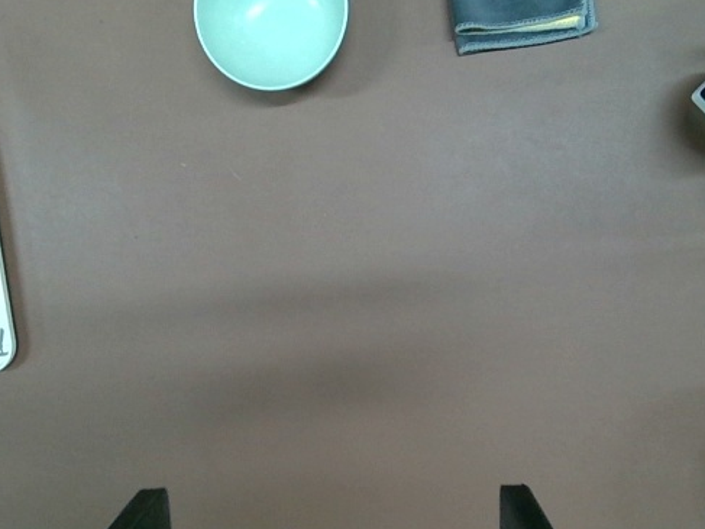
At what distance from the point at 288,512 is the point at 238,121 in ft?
1.334

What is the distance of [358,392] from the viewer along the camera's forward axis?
1.849 ft

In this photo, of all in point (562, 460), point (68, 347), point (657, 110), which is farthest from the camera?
point (68, 347)

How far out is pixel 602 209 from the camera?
513 mm

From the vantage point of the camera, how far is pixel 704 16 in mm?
487

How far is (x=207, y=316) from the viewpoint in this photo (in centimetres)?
58.0

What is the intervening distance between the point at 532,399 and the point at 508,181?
212 mm

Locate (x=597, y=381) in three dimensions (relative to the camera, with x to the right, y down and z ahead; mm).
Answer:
(237, 114, 527)

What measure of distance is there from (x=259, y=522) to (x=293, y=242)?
30.3cm

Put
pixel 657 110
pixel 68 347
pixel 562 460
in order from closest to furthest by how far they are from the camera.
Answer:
pixel 657 110, pixel 562 460, pixel 68 347

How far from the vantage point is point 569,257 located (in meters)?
0.521

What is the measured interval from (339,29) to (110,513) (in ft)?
1.840

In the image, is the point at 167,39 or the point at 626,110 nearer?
the point at 626,110

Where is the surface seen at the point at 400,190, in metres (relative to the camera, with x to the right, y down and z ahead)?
(0.046, -0.070, 0.540)

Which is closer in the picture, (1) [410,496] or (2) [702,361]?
(2) [702,361]

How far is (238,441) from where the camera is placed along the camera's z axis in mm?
588

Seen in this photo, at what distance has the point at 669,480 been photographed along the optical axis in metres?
0.525

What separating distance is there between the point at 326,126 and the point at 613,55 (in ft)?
0.881

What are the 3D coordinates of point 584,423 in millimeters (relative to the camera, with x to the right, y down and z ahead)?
(227, 156, 533)

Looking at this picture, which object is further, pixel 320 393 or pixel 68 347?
pixel 68 347

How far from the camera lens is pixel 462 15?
50.6 cm

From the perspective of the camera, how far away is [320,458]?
1.890ft

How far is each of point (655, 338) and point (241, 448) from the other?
16.93 inches
